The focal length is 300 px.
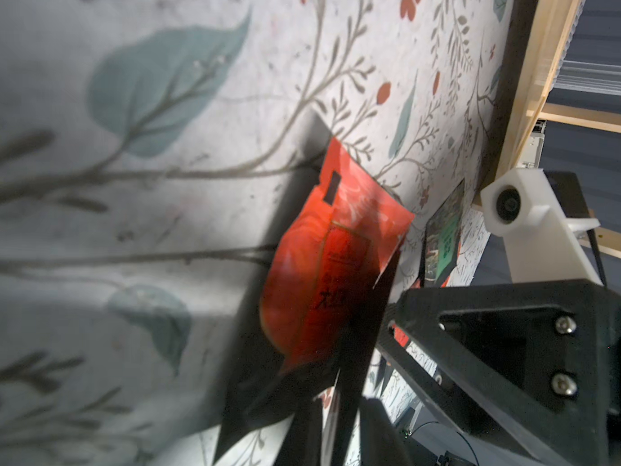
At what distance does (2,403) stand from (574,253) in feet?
0.70

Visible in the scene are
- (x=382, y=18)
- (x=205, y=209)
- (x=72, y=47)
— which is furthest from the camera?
(x=382, y=18)

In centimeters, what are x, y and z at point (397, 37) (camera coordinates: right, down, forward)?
(2.9, -6.0, 9.9)

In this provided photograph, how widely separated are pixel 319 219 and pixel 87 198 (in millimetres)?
55

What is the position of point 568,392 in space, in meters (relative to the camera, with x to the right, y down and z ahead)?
(0.102, 0.059, 0.110)

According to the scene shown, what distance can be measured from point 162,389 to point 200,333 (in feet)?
0.04

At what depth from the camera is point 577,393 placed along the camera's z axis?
0.11 meters

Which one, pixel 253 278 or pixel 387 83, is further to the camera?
pixel 387 83

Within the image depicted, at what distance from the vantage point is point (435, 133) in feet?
0.52

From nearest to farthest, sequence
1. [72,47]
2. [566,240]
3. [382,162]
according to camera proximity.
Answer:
1. [72,47]
2. [382,162]
3. [566,240]

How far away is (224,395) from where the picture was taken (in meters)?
0.09

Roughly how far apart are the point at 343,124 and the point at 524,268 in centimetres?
15.2

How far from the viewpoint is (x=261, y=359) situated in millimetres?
98

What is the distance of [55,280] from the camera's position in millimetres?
49

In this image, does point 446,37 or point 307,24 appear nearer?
point 307,24

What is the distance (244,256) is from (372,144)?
0.06m

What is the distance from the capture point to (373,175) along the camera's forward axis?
0.12 metres

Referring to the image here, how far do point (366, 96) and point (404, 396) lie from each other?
400mm

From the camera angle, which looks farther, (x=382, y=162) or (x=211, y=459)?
(x=382, y=162)

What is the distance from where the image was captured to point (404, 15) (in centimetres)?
9.8

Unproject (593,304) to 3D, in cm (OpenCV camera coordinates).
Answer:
(11.6, 2.7, 11.3)

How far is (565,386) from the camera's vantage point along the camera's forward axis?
0.11m

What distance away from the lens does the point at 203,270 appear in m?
0.07
